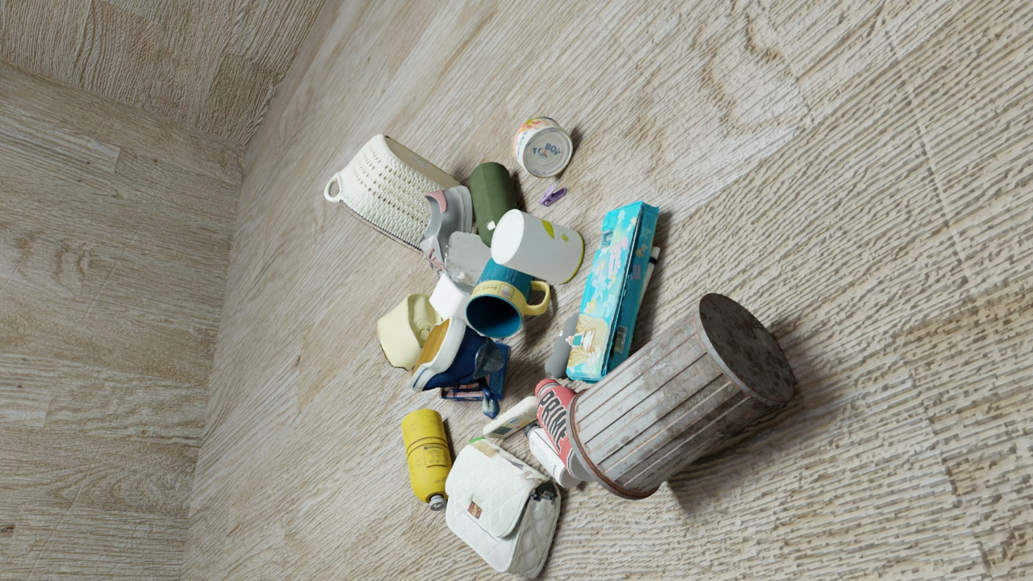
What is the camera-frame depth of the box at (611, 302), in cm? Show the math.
Edges: (638, 201), (592, 381)
Real span parallel to the image plane ~ 23.2 cm
Apparent span = sqrt((638 - 592)**2 + (381 - 201)**2) = 186 px
Focal length ~ 740 px
Depth = focal length * real span / apparent span = 740 * 23.2 / 186 = 92.3 cm
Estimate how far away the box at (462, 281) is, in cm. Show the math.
Edges: (474, 233), (446, 319)
Real span parallel to the image plane ~ 14.5 cm
Apparent span = sqrt((474 - 446)**2 + (319 - 233)**2) = 90 px
Depth = focal length * real span / apparent span = 740 * 14.5 / 90 = 119.2 cm
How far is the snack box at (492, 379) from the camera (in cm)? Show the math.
Edges: (444, 399), (509, 345)
Real span parallel to the image plane ~ 13.5 cm
Apparent span = sqrt((509 - 444)**2 + (399 - 345)**2) = 85 px
Depth = focal length * real span / apparent span = 740 * 13.5 / 85 = 117.5 cm
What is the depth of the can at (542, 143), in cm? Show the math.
Edges: (542, 116), (542, 178)
Real span parallel to the image plane ~ 9.4 cm
Apparent span = 178 - 116 = 62 px
Depth = focal length * real span / apparent span = 740 * 9.4 / 62 = 112.2 cm
